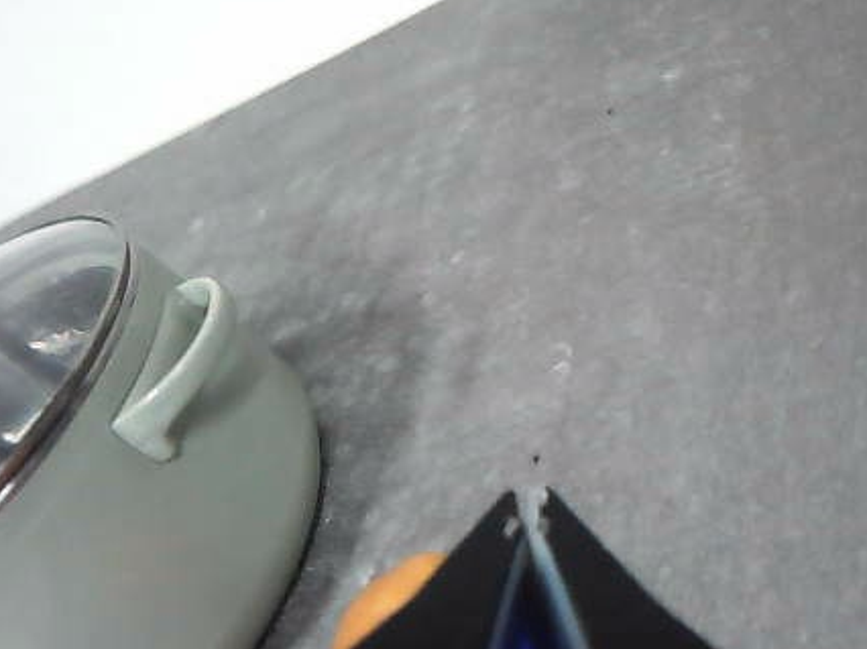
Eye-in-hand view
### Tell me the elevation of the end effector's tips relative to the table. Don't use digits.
Seventeen centimetres.

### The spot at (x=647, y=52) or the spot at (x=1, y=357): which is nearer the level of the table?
The spot at (x=647, y=52).

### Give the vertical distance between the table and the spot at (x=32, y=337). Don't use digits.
Eleven centimetres.

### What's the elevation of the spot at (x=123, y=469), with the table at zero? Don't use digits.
Eleven centimetres.

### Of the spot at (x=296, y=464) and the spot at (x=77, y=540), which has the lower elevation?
The spot at (x=296, y=464).

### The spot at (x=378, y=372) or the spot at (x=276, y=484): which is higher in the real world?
The spot at (x=276, y=484).

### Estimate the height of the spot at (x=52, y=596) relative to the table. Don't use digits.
Ten centimetres.

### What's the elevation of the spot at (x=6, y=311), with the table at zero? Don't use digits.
Twelve centimetres.

